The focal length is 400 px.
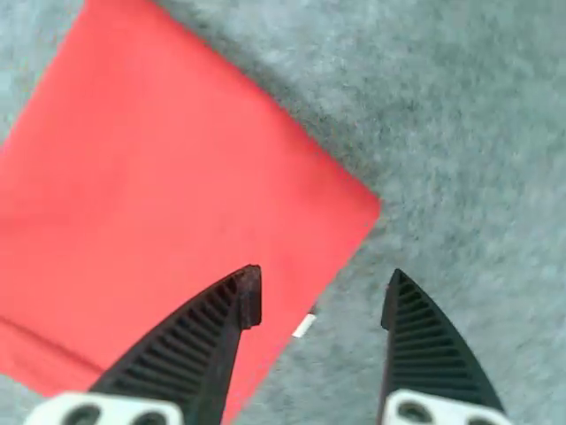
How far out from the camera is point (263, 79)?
6.84 inches

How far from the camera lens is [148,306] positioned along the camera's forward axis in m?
0.201

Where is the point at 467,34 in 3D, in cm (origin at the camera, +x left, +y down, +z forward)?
(-7.5, -7.6, 17.0)

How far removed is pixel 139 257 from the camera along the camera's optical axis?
0.193m

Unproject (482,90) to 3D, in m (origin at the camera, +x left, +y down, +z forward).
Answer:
(-0.084, -0.054, 0.177)

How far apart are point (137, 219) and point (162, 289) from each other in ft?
0.123

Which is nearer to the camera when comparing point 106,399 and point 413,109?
point 106,399

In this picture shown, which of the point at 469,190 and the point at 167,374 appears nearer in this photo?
the point at 167,374

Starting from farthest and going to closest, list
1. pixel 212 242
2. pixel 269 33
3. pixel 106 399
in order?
pixel 212 242 → pixel 269 33 → pixel 106 399

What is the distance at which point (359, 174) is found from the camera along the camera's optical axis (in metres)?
0.185

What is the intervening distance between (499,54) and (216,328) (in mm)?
163

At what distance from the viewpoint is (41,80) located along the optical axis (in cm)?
17.3

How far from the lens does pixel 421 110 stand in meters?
0.178

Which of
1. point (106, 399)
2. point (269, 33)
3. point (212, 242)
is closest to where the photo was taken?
point (106, 399)

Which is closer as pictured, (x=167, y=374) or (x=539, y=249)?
(x=167, y=374)

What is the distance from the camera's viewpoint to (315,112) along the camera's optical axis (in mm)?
178

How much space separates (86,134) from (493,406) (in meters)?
0.181

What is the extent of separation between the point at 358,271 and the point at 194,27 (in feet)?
0.437

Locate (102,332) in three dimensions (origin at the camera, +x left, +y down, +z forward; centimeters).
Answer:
(9.7, 6.1, 20.4)

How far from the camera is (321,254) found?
19.5 cm

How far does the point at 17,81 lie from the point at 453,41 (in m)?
0.189

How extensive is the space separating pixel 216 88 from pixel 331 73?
5.0cm

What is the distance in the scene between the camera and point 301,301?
202 mm
